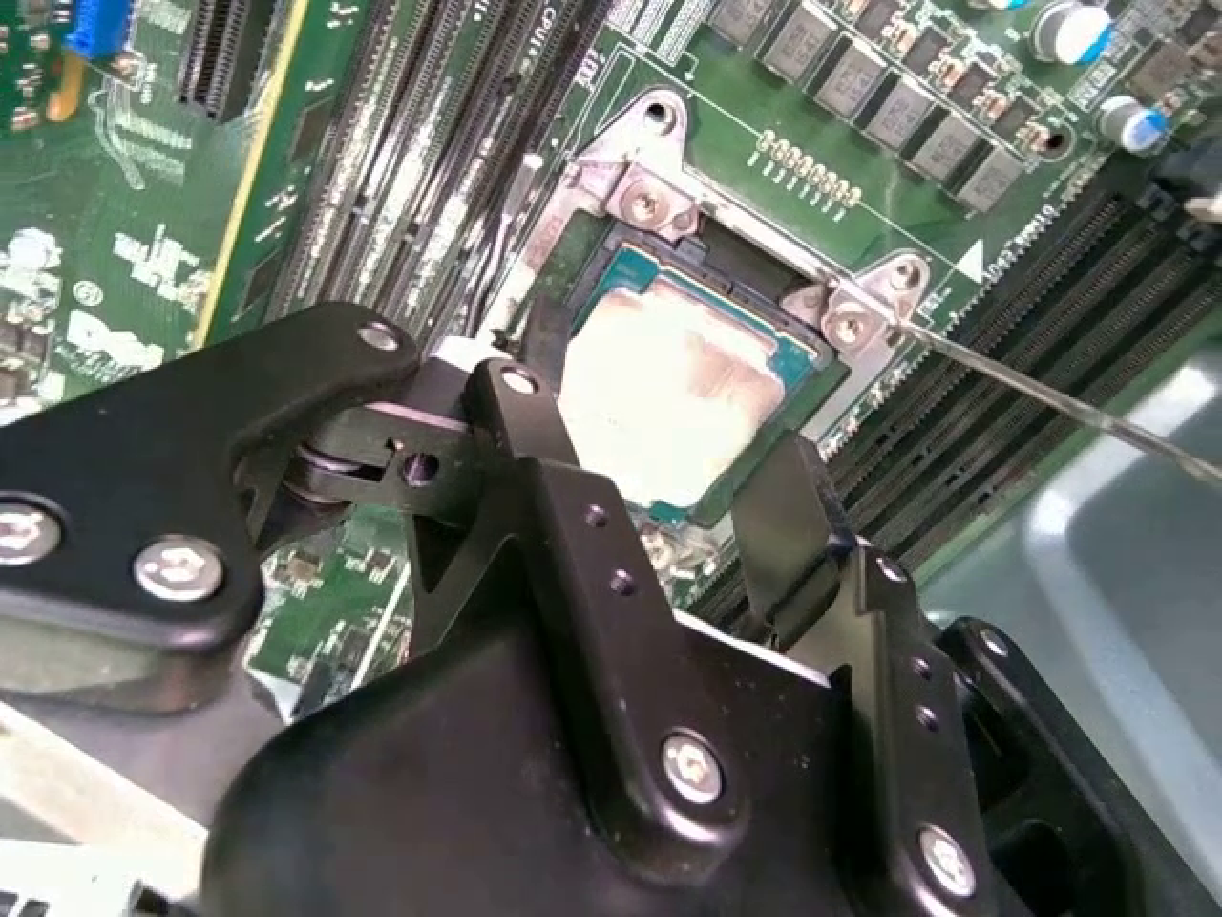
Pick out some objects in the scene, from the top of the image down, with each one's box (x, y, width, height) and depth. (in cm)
white blue cylindrical capacitor: [1031, 0, 82, 65]; 11.4 cm
green computer motherboard: [0, 0, 1222, 714]; 13.9 cm
black memory slot: [178, 0, 99, 122]; 11.9 cm
white blue cylindrical capacitor: [1098, 96, 72, 59]; 12.2 cm

